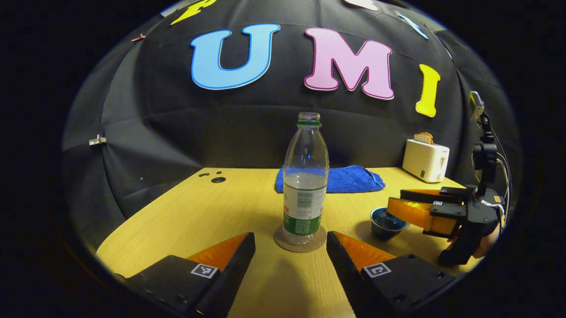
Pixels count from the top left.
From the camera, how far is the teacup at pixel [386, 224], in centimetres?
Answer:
21.1 cm
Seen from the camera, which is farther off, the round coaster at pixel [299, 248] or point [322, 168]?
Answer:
the round coaster at pixel [299, 248]
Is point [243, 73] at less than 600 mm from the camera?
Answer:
yep
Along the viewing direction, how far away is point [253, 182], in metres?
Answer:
0.481 m
